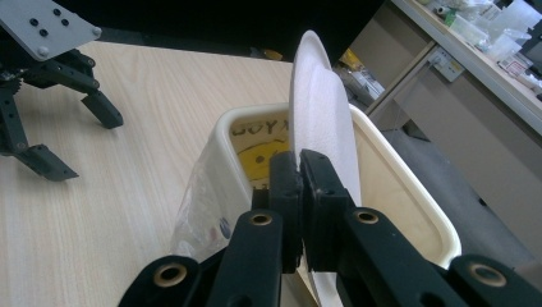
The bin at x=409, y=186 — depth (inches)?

About 9.0 inches from the camera.

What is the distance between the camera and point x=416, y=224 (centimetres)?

Roughly 22.8 centimetres.

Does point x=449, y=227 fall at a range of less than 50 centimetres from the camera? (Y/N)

Y

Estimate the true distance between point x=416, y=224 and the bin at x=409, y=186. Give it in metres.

Roughly 0.032 metres in a straight line.

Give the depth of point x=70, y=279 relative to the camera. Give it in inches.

Somewhere near 8.4 inches.

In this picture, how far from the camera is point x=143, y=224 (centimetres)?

It's 26.3 centimetres away.

